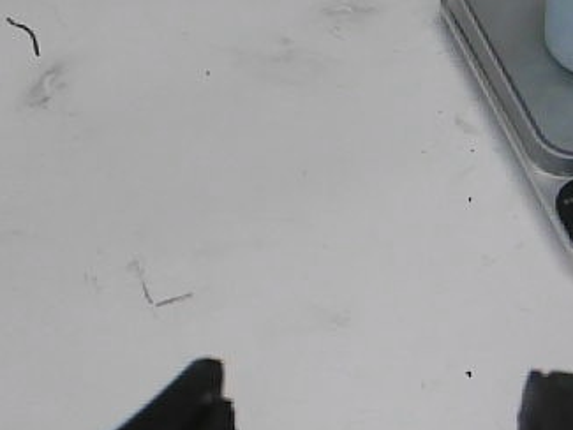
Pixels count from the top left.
Point <432, 367> or point <0, 106>: which one is nearer the camera?
point <432, 367>
How far into the scene is point <450, 152>, counting from the camera?
18.0 inches
Say the depth of point <406, 117>.
18.5 inches
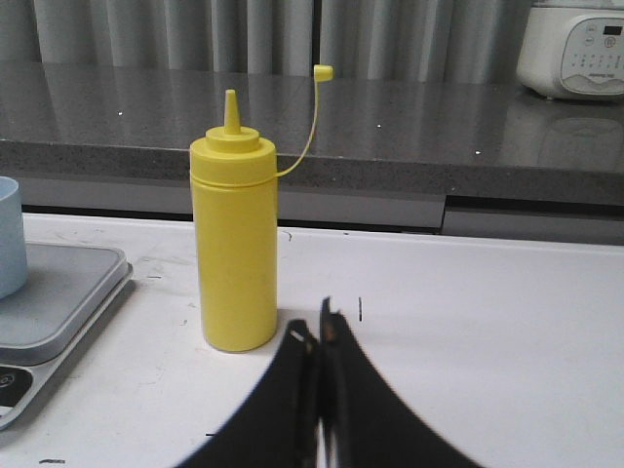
Point <76, 384> or point <100, 32>: which one is nearer the camera?
point <76, 384>
How far into the scene is point <259, 446>, counting from the camera?
2.6 inches
Say the depth of point <133, 154>.
22.4 inches
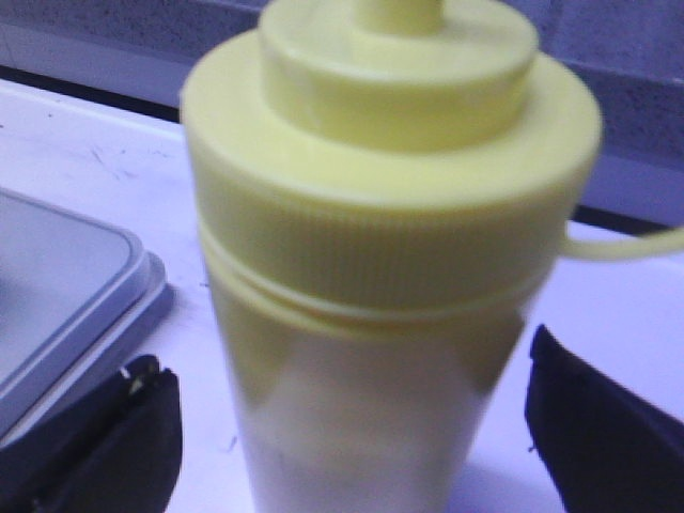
Point <133, 79> or point <563, 322>: which one is nearer the camera?
point <563, 322>
How far into the scene is point <538, 448>, counting from the camera?
4.3 inches
Say the depth of point <354, 135>.
3.1 inches
